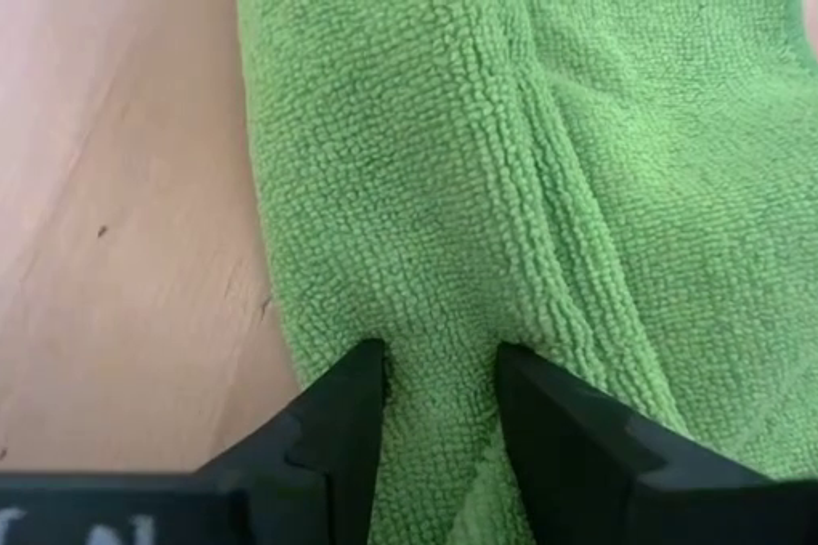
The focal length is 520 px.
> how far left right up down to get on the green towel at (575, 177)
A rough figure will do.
32 mm to the right, 39 mm up.
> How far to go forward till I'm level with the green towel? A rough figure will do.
19 mm.
